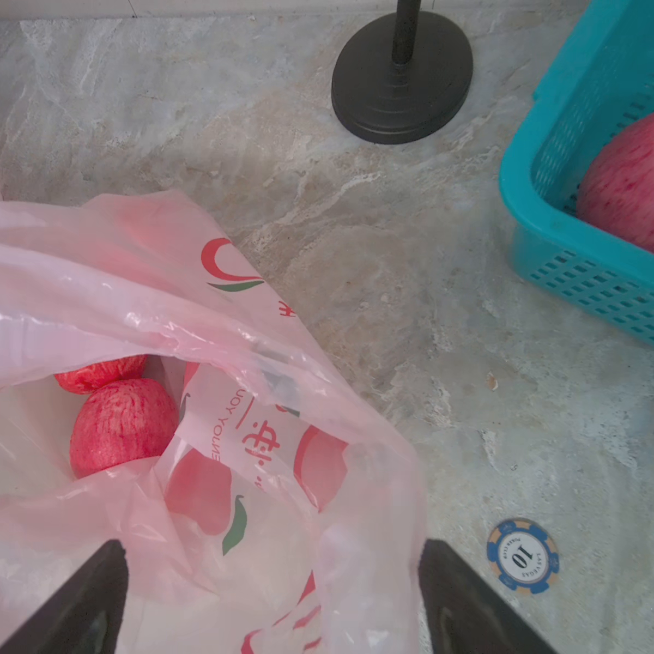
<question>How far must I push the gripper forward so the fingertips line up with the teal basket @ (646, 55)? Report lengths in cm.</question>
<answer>about 27.6 cm</answer>
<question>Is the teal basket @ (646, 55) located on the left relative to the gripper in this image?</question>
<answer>no</answer>
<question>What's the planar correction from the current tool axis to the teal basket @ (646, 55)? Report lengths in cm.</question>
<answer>right 27.7 cm, up 14.4 cm</answer>
